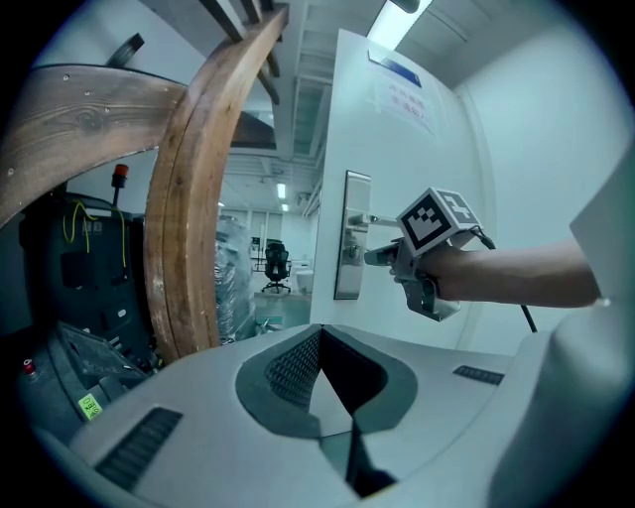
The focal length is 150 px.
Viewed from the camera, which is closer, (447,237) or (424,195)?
(447,237)

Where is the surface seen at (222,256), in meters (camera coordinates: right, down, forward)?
(-0.543, 0.018, 0.760)

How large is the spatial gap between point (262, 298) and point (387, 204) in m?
2.41

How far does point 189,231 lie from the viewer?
27.5cm

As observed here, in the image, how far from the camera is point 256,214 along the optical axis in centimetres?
337.8

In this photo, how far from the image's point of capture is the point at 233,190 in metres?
3.15

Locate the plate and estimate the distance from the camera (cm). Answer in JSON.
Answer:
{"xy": [354, 233], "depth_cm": 35.8}

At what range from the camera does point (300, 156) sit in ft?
7.46

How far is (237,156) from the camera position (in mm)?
2201

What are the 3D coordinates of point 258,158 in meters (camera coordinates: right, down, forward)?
(-1.088, -1.707, 2.320)

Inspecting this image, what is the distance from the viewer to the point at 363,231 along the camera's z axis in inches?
14.27

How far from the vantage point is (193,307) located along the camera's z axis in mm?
302

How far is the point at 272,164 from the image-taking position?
2.48m

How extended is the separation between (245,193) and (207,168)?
11.406ft

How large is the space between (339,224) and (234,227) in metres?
0.75

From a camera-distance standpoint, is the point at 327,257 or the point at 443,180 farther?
the point at 443,180

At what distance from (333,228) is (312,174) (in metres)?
2.94

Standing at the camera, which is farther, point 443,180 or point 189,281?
point 443,180
